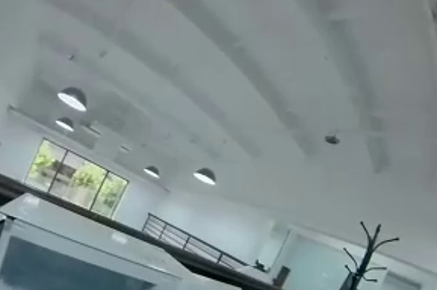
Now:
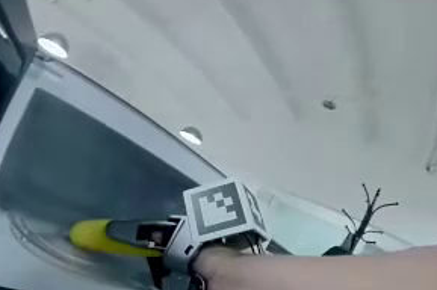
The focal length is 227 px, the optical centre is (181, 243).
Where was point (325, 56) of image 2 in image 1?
[325, 91]
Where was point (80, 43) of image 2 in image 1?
[97, 95]
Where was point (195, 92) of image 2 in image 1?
[207, 135]
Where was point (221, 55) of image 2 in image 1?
[227, 99]
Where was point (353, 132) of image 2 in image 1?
[362, 162]
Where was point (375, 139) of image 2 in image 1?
[385, 167]
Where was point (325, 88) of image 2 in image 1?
[330, 123]
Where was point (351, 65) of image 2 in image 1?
[351, 97]
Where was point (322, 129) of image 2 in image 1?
[332, 161]
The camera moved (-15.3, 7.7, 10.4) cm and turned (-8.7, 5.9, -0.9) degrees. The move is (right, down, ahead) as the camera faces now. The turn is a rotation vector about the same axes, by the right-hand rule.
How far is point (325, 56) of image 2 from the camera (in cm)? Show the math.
Match in image 1: (325, 91)
Lens distortion: too large to triangulate
Estimated depth: about 219.7 cm
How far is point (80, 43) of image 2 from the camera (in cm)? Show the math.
Match in image 1: (97, 95)
Lens distortion: too large to triangulate
Estimated depth: about 339.4 cm
